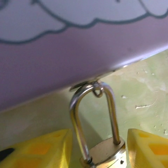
<question>The padlock located at (106,154) — how much sideways and how much up or down to line up?</question>
<answer>0.2 in to the right and 0.2 in down</answer>
<question>how far away is the padlock located at (106,154) from the camera in this shot</question>
<answer>Around 3.2 in</answer>
